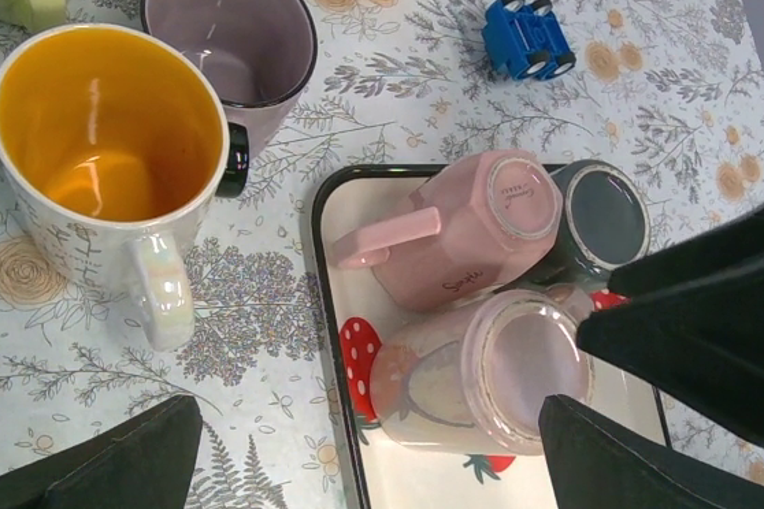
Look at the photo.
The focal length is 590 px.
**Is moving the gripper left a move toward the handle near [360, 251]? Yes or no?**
Yes.

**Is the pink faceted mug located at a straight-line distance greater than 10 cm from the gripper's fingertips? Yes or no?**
Yes.

